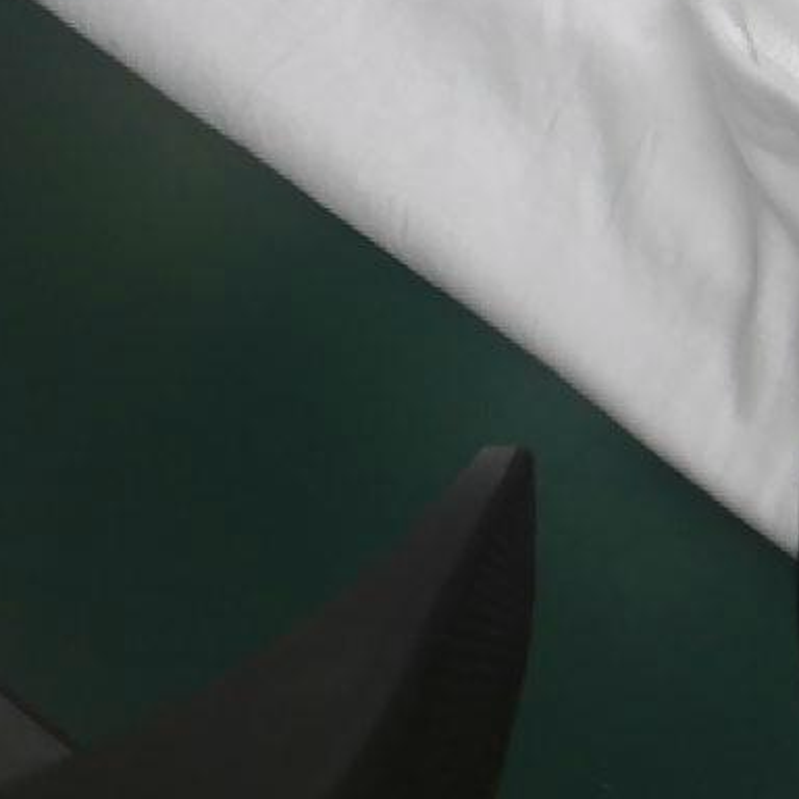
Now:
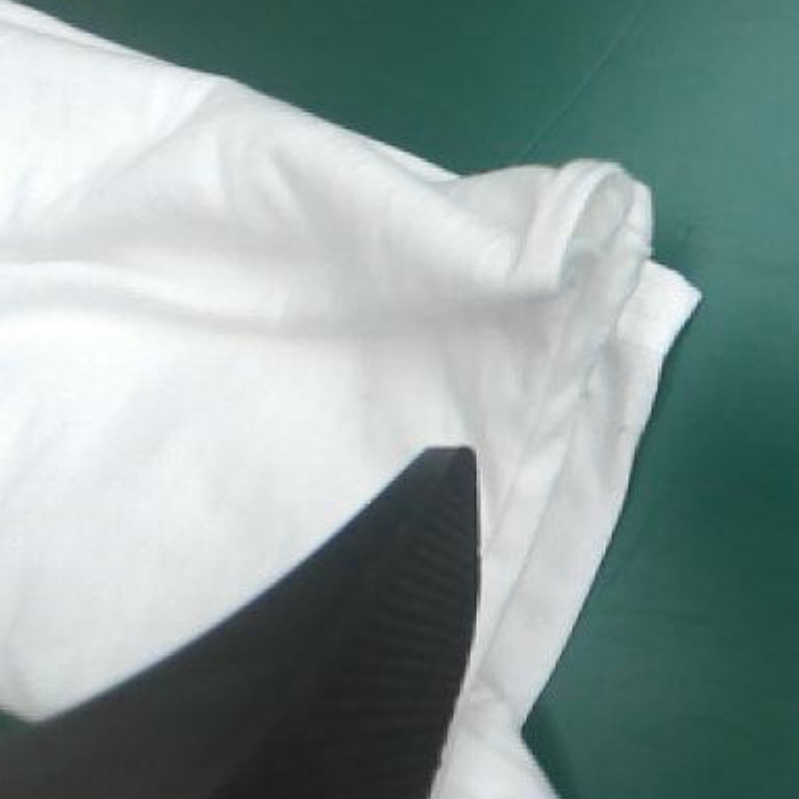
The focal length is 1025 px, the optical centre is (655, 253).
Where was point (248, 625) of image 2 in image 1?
on the gripper
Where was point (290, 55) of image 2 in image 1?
out of view
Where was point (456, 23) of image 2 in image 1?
out of view
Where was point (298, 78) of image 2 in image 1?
out of view
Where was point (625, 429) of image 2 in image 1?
out of view
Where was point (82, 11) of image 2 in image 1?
out of view
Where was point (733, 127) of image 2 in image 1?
out of view
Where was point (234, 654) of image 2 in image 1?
on the gripper
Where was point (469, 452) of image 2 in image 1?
on the gripper
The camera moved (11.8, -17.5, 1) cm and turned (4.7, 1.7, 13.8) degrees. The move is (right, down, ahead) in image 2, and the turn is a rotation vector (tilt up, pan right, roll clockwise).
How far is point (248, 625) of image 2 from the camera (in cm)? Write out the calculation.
Match in image 1: it moves with the camera, so can't triangulate
Depth ≈ 8.1 cm
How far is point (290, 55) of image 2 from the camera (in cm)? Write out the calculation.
Match in image 1: out of view, so can't triangulate
Depth ≈ 25.3 cm
